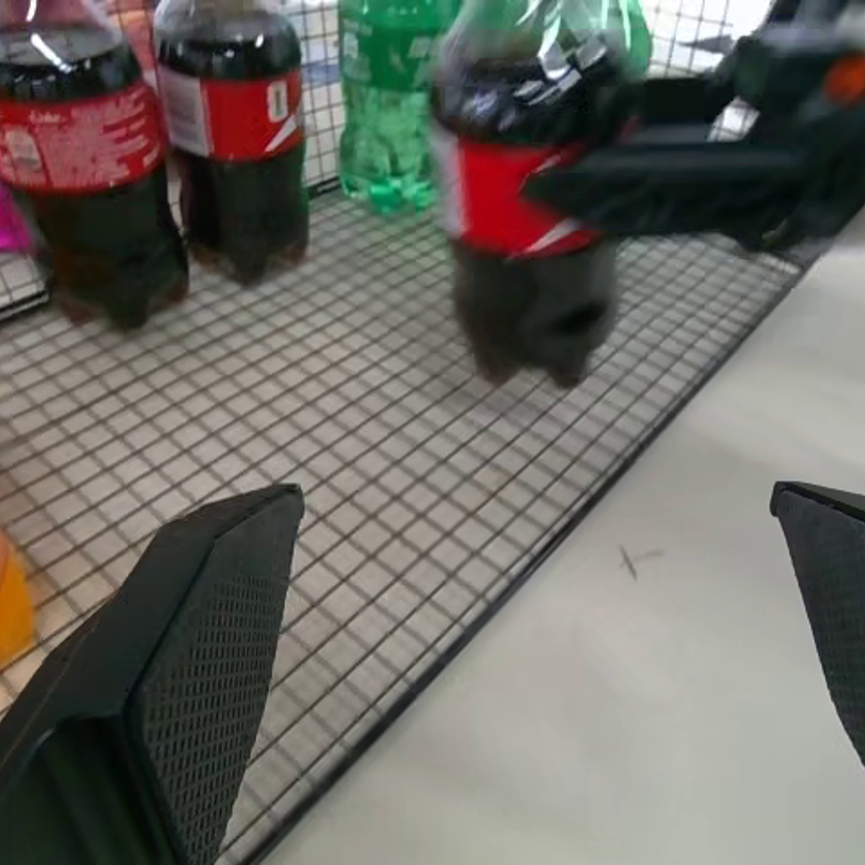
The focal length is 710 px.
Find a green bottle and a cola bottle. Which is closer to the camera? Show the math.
Green bottle: at (388, 36), depth ≈ 33.8 cm
Cola bottle: at (67, 116), depth ≈ 24.3 cm
Compare the depths: 24.3 < 33.8
Closer: cola bottle
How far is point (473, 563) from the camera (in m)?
0.240
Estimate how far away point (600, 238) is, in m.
0.207
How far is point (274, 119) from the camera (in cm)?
29.2
